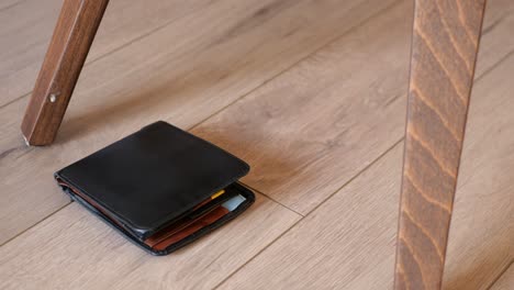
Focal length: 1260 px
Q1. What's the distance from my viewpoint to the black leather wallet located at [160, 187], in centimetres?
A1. 82.8

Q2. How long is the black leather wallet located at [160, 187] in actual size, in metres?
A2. 0.130

